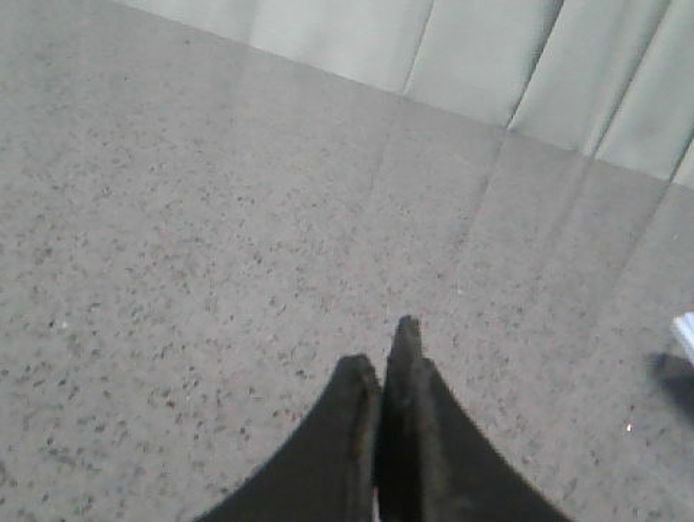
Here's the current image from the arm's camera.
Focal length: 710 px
* **the point at column 646, row 316 or the point at column 654, row 422 in front:** The point at column 654, row 422
* **d(the point at column 471, row 255, the point at column 646, row 316):** 109 millimeters
* **the point at column 471, row 255 distance from viewpoint:** 411 millimeters
* **the point at column 55, row 229 to the point at column 654, row 422 dist:** 268 millimeters
* **the point at column 158, row 237 distance to camera:** 325 millimeters
